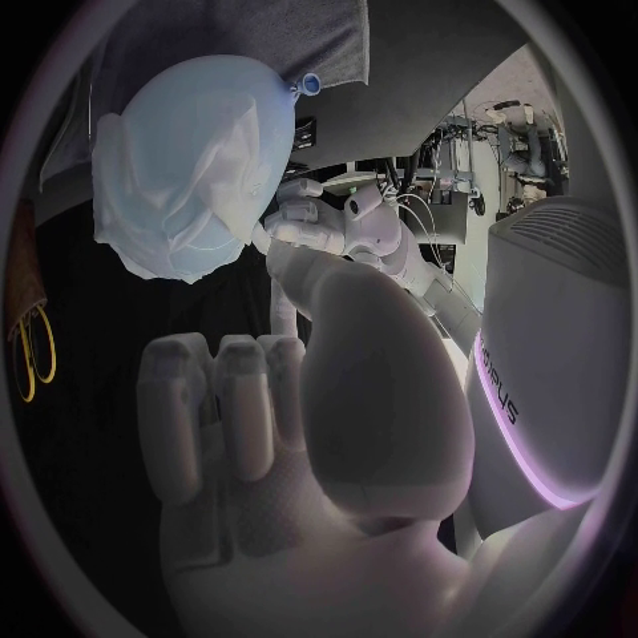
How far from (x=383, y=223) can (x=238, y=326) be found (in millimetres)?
935

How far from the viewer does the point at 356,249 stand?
1.016ft

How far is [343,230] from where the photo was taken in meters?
0.288

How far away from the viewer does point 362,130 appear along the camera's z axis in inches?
12.15

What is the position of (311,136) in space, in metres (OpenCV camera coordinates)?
(-0.005, -0.322, 0.316)

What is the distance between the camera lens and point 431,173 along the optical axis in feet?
2.725

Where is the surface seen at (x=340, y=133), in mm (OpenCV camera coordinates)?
(61, -335, 319)

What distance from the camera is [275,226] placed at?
23.0cm

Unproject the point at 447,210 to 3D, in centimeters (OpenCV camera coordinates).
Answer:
(88.2, -57.3, 90.5)

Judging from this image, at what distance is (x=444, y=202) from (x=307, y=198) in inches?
46.95

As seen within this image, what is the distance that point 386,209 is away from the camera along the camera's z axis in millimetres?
272

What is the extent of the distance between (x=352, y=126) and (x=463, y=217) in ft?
3.543

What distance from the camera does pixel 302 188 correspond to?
219 millimetres

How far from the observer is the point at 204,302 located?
75.5 centimetres

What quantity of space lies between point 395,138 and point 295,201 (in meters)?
0.347

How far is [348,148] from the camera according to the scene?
0.409m
